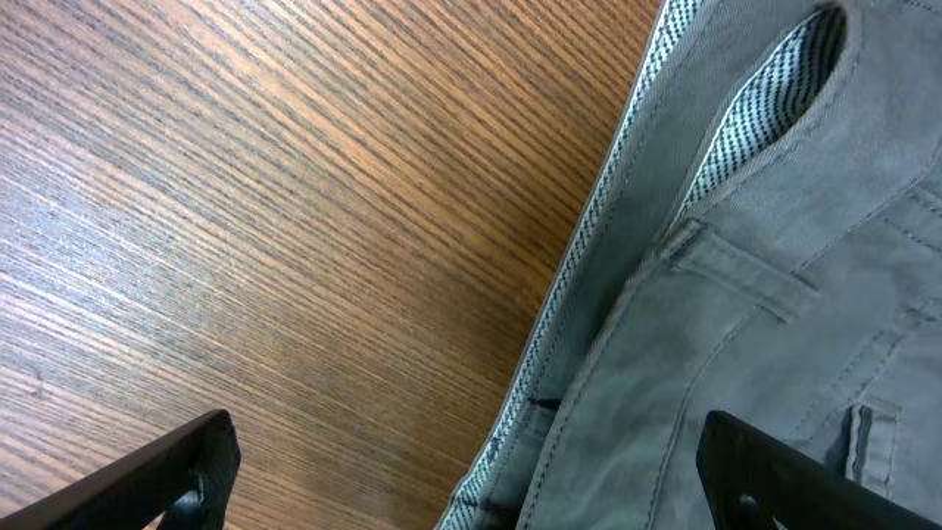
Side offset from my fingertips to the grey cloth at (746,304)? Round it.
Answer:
It's 9 cm to the right.
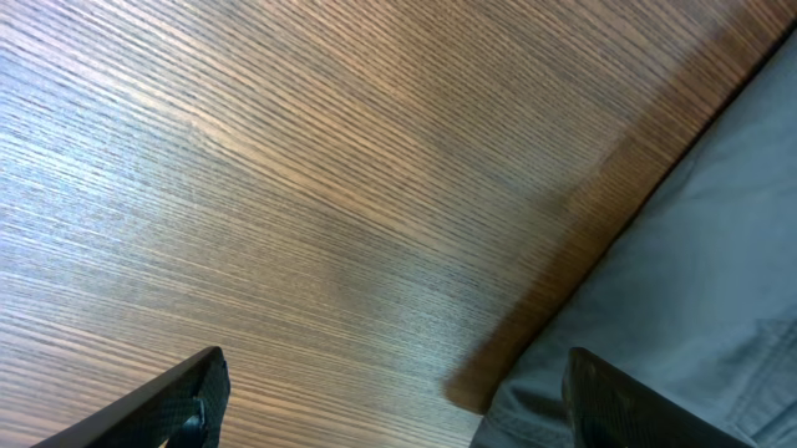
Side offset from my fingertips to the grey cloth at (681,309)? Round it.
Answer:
It's 17 cm to the right.
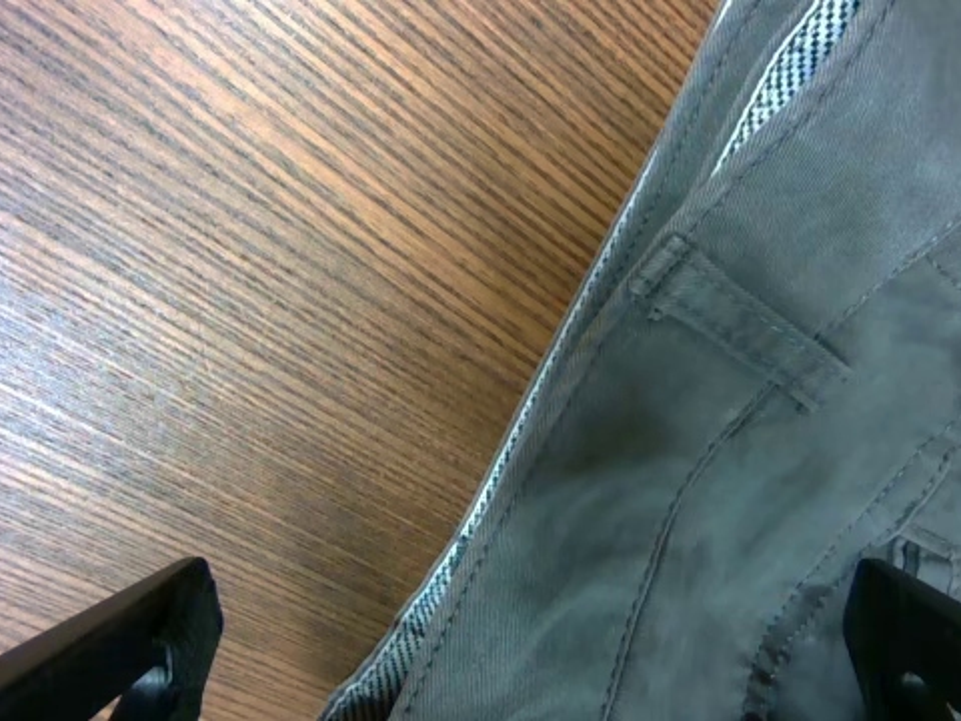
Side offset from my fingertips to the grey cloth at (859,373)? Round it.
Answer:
It's 7 cm to the right.
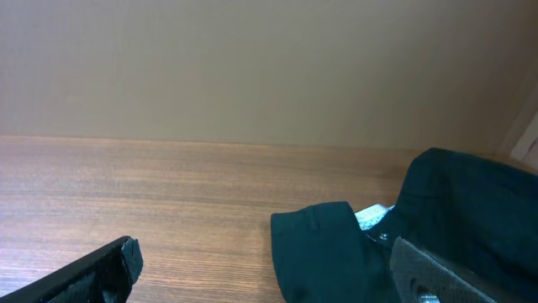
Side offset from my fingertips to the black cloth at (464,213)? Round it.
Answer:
It's 24 cm to the right.
